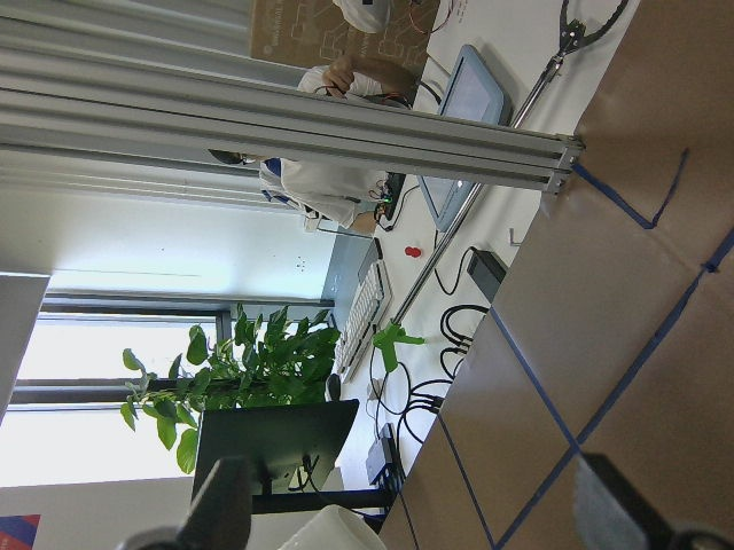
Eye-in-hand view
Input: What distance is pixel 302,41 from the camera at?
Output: About 109.4 in.
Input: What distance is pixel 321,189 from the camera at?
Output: About 67.0 in.
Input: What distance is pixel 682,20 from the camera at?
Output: About 19.5 in.
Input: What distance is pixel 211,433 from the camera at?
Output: About 41.2 in.
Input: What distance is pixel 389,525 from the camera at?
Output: About 42.9 in.
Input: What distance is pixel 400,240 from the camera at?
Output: About 50.9 in.
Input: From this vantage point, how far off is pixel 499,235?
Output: About 35.0 in.
